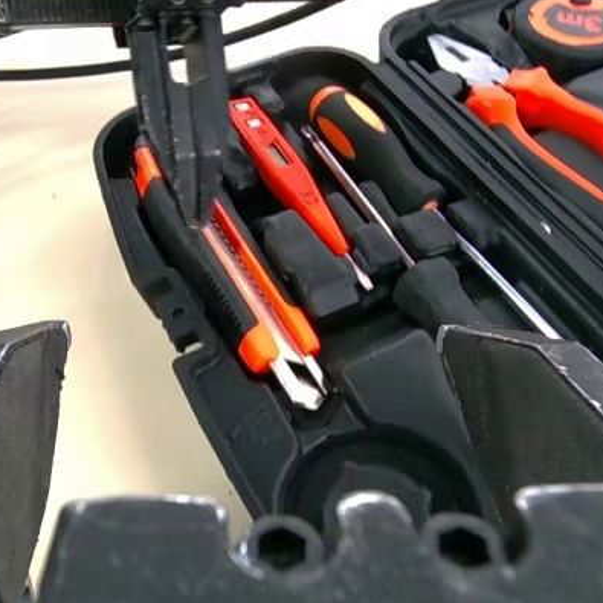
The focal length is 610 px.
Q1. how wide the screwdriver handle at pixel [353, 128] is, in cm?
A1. 2.3 centimetres

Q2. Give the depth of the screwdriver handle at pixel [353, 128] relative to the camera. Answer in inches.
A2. 10.5 inches

